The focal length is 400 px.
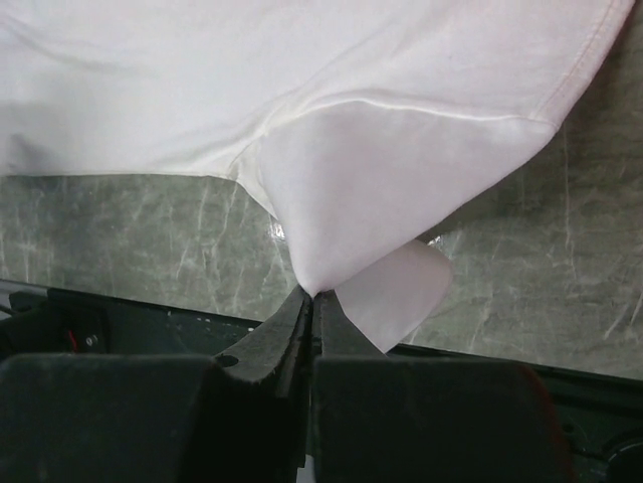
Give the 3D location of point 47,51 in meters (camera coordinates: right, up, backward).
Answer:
(-0.285, 0.189, -0.394)

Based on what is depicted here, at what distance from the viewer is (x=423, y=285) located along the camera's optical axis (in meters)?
0.211

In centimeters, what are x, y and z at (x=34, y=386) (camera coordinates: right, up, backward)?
(-2.4, -1.2, -3.2)

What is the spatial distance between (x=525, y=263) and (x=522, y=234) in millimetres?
18

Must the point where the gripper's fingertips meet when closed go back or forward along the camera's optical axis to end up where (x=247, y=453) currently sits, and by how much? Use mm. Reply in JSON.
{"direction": "back", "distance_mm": 98}

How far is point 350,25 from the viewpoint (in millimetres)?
252

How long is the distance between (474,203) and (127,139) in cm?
31.7

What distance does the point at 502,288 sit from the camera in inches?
9.79

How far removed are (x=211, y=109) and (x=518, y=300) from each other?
26.8 cm

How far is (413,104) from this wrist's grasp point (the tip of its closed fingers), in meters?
0.145

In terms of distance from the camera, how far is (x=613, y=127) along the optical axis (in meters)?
0.204

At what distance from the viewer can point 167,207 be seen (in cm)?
37.0

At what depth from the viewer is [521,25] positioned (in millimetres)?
211

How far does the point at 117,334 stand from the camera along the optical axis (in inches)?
17.79

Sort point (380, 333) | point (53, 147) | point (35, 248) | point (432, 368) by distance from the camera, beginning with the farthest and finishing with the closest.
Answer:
point (35, 248)
point (53, 147)
point (380, 333)
point (432, 368)

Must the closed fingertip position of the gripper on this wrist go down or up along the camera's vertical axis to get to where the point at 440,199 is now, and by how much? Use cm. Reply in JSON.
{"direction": "up", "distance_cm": 4.1}

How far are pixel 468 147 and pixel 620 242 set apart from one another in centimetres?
9.7

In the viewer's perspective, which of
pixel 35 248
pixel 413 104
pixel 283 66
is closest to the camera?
pixel 413 104

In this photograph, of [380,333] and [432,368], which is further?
[380,333]

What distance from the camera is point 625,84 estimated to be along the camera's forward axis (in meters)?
0.198

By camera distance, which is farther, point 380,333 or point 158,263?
point 158,263

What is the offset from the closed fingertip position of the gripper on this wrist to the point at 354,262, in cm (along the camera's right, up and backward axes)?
(1.5, 0.9, -1.6)

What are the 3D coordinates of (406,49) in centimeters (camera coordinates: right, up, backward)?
(4.7, 11.6, -24.0)

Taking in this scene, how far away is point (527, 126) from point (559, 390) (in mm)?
166

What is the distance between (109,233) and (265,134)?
23.7 centimetres

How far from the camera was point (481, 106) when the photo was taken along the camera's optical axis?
0.733 feet
